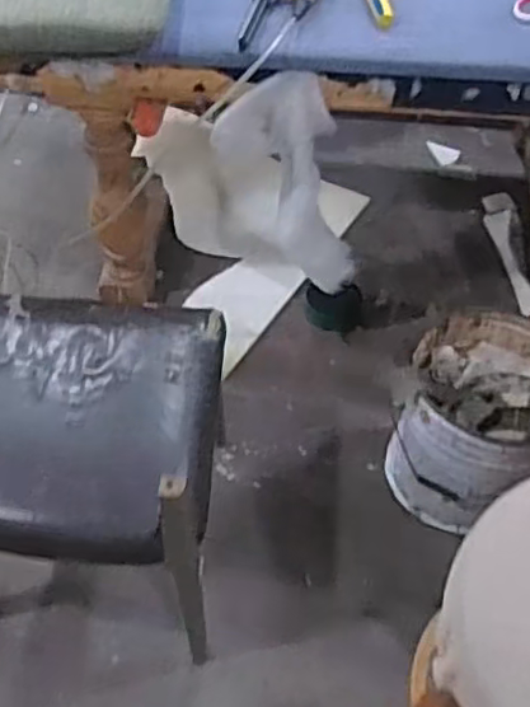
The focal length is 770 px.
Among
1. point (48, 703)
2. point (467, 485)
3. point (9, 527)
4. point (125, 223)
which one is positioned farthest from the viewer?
point (125, 223)

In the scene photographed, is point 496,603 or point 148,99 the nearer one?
point 496,603

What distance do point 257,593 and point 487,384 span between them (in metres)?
0.59

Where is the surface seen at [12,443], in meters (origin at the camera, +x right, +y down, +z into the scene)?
(-0.386, 0.137, 1.124)

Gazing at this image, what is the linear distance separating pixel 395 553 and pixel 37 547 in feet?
2.50

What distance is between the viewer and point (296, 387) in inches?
71.80

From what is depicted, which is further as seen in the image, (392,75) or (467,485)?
(467,485)

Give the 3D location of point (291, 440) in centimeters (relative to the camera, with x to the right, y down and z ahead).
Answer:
(4.8, 18.3, 163.5)

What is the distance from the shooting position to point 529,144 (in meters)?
2.38

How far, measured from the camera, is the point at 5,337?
125.1 centimetres

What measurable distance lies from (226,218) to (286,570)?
972mm

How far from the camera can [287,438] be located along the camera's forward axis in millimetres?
1640

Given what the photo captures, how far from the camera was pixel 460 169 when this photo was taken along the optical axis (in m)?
2.25

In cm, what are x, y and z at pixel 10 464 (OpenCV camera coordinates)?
(-38.2, 16.8, 110.7)

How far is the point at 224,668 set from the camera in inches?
52.69

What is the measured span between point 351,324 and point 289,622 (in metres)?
0.70

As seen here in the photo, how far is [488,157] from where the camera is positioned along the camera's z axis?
2336 millimetres

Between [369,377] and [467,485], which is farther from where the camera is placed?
[369,377]

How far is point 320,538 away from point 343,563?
64 millimetres

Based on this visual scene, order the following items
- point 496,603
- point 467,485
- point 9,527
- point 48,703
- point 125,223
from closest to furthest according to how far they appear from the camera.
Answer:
1. point 496,603
2. point 9,527
3. point 48,703
4. point 467,485
5. point 125,223

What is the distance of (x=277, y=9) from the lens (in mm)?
1341

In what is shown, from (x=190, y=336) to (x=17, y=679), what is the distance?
699mm

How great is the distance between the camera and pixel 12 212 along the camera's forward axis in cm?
216.1
